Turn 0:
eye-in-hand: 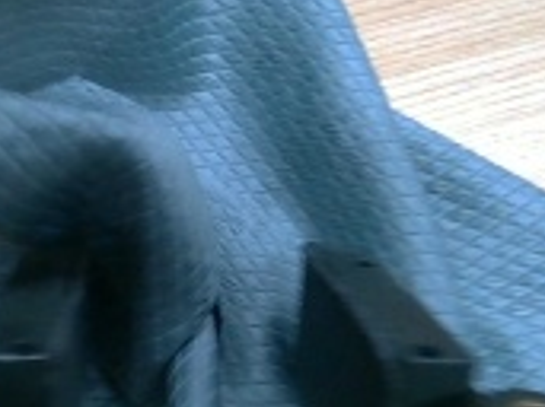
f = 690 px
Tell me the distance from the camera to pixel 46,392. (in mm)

Looks like 65mm.

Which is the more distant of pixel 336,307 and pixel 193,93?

Pixel 193,93 is more distant.

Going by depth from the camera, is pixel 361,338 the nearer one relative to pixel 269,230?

Yes.

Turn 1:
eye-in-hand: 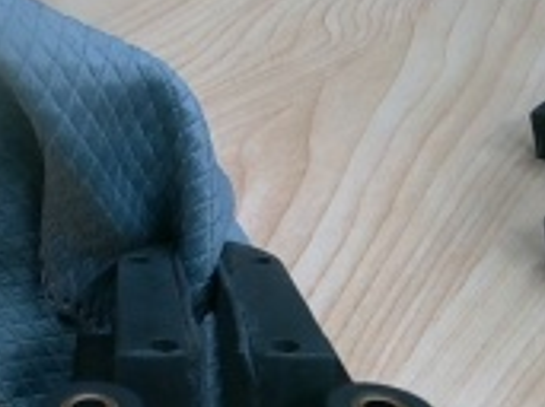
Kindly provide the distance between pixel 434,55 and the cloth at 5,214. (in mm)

Around 259mm.

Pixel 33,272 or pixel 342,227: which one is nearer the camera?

That's pixel 33,272.

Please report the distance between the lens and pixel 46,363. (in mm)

It's roughly 107mm from the lens.

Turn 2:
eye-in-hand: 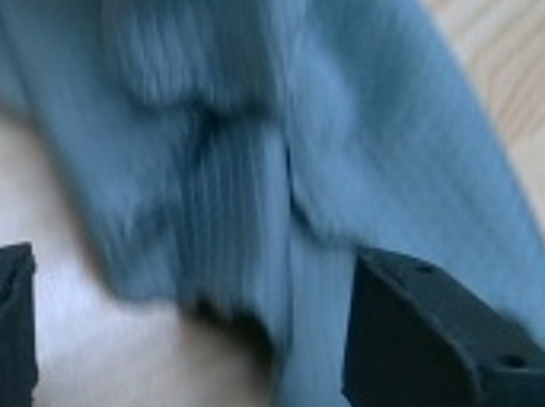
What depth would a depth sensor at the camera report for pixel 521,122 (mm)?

Looks like 175mm.

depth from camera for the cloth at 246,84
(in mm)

Looks like 123mm.

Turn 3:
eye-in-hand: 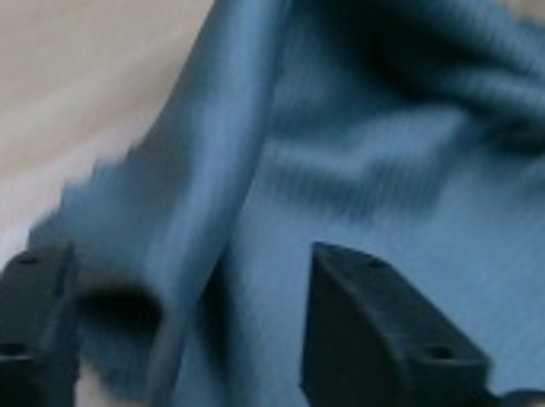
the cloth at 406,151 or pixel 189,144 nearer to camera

Pixel 189,144, by the look of it.

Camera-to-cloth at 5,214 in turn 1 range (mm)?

Roughly 101mm from the viewpoint.

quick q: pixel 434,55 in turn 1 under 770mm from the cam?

Yes.

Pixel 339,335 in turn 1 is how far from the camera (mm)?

205mm or so.

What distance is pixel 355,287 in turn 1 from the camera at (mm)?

220mm, roughly.

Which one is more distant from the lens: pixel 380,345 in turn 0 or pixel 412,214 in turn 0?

The more distant is pixel 412,214 in turn 0.

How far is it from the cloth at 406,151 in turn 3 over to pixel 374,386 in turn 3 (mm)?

Straight line: 110mm.

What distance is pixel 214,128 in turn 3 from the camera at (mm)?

Somewhere near 120mm.

